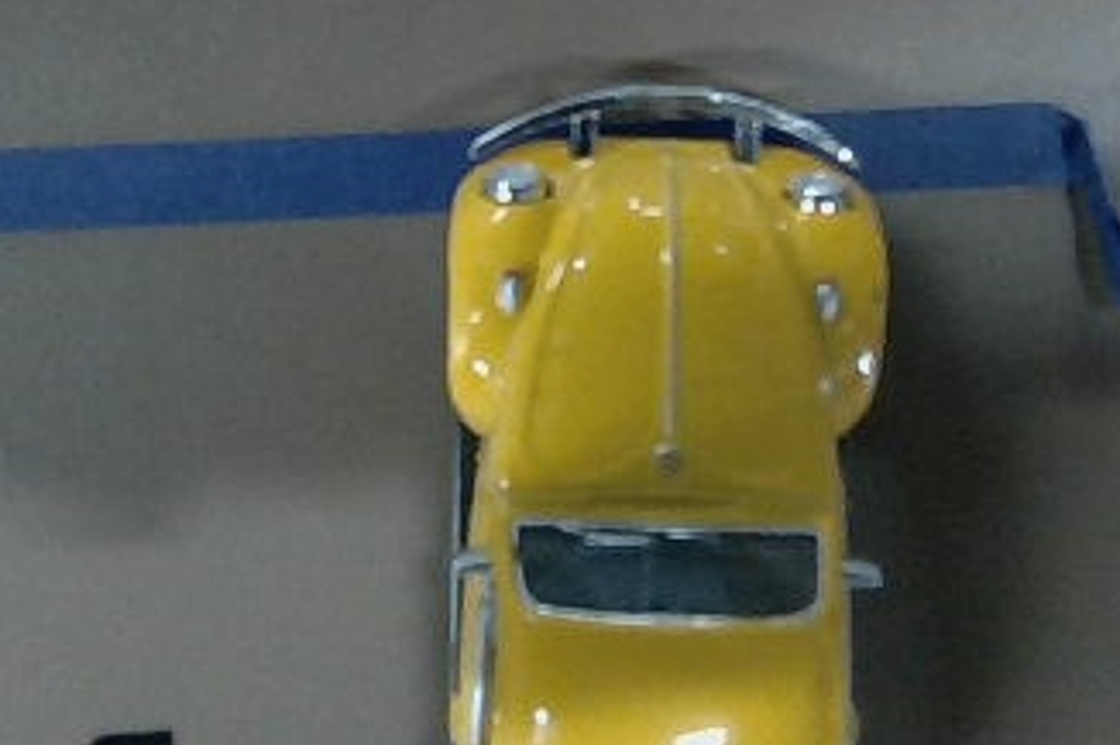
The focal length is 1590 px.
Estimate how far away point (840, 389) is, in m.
0.171
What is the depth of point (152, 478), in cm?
19.8
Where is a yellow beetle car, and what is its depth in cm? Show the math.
Pixel: (664, 245)
Edges: (457, 540), (842, 547)
Size in the image = √((842 - 457)² + (547 - 540)²) = 385 px
Real size ≈ 4.1 cm
Distance from the camera = focal length · real size / size in the image = 1590 · 4.1 / 385 = 16.9 cm
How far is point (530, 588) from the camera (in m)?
0.161
